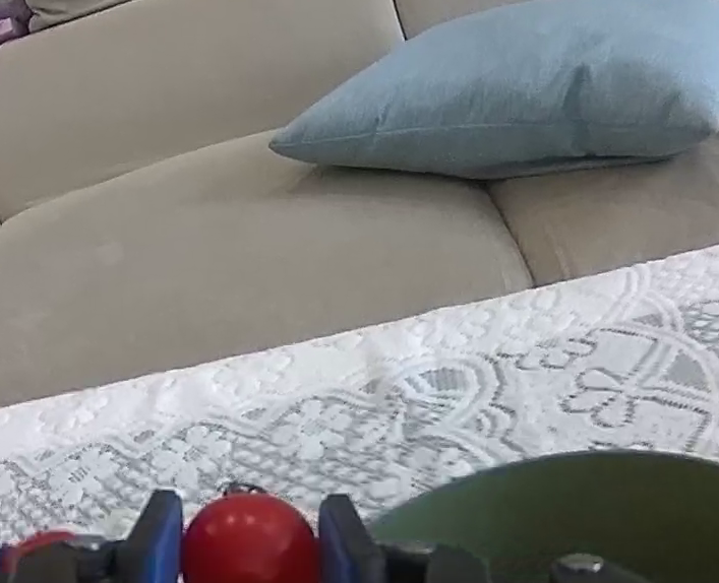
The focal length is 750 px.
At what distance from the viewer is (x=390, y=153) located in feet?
2.457

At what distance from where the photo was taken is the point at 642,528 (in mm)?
241

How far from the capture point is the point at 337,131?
759 millimetres

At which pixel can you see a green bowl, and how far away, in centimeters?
(668,531), 23.7 centimeters

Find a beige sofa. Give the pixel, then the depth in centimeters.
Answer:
(223, 216), 78.6 centimeters

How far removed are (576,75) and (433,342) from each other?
0.302m

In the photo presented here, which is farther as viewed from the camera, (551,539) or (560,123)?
(560,123)

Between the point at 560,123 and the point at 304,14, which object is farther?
the point at 304,14

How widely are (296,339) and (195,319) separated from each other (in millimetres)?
105

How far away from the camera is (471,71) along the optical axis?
2.306 feet

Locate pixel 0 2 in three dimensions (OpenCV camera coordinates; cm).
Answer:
(-65.5, -55.7, 124.8)

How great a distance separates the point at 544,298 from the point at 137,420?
290mm

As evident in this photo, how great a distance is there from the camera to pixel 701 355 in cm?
41.6

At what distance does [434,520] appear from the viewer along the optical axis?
0.249 metres

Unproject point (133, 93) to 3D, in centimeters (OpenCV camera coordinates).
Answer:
(-36.5, -33.0, 119.3)

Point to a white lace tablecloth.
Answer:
(617,379)

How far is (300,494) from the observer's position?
1.296 ft

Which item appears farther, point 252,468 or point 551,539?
point 252,468

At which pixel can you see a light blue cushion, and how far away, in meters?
(526,84), 0.665 meters

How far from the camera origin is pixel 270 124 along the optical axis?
1194mm

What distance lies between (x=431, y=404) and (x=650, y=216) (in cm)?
29.0
